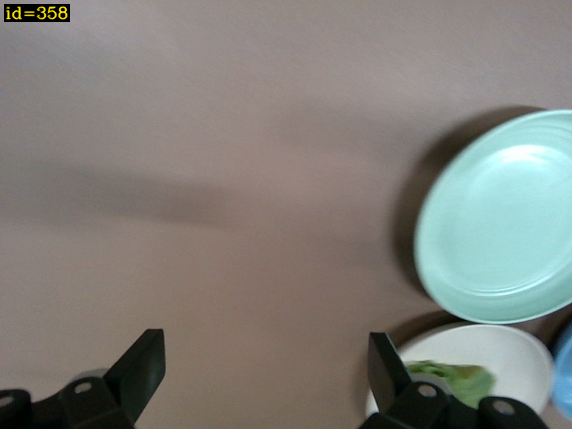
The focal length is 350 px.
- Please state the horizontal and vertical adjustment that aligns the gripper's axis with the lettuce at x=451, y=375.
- 186 mm right and 125 mm down
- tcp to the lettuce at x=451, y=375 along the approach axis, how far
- 196 mm
